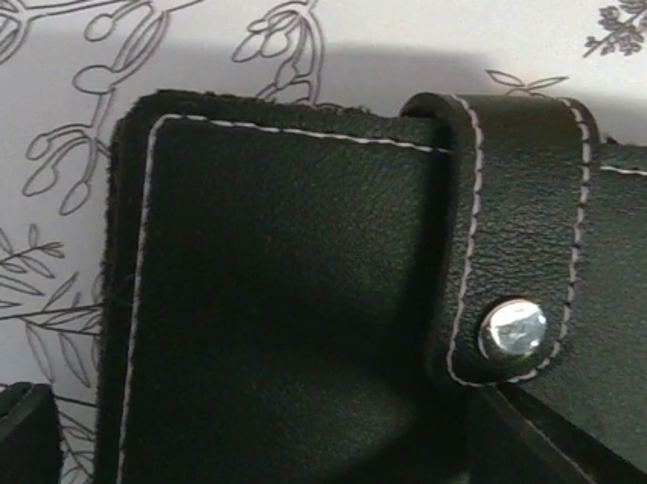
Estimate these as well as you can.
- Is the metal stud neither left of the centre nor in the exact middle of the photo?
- Yes.
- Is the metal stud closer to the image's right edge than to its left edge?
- Yes.
